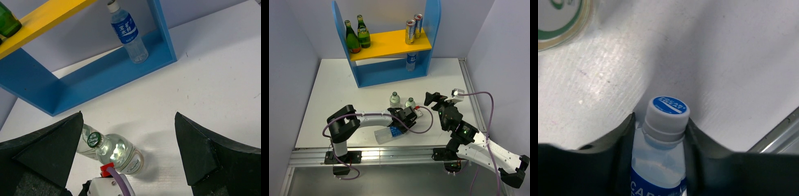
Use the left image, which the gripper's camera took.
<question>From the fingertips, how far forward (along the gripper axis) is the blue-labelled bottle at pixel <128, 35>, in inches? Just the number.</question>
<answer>14.2</answer>
